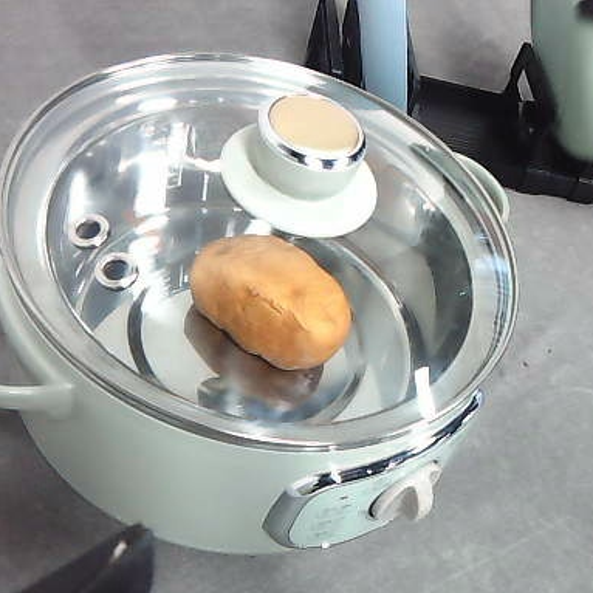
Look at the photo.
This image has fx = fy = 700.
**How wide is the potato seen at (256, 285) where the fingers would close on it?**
roughly 6.1 cm

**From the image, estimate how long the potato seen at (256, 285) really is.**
Somewhere around 9.1 cm.

